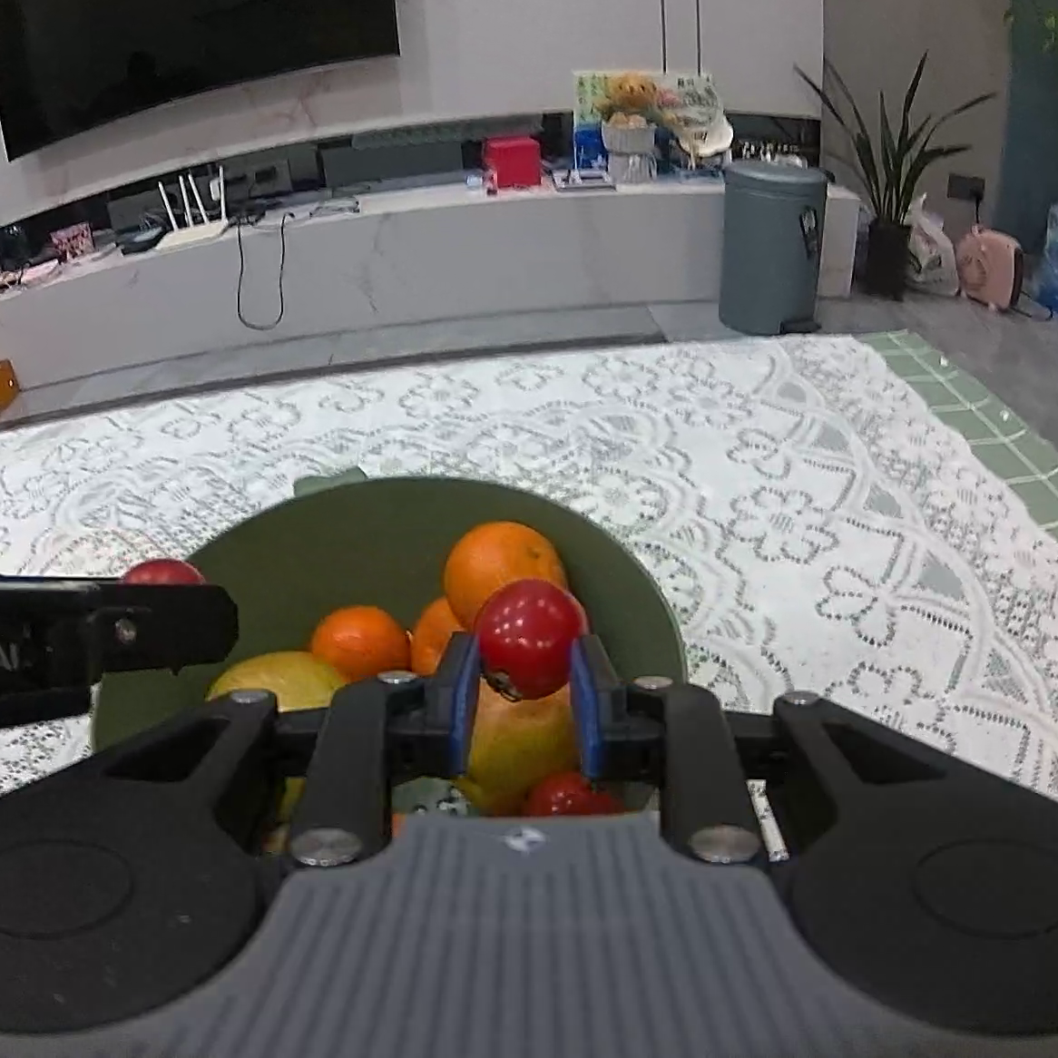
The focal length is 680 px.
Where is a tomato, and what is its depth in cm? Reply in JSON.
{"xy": [524, 630], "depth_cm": 14.2}
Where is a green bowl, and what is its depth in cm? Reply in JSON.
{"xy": [353, 539], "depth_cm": 28.5}
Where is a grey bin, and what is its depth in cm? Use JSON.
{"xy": [771, 203], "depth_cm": 137.1}
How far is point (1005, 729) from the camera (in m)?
0.240
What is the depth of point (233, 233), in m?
1.548
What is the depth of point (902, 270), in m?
1.720
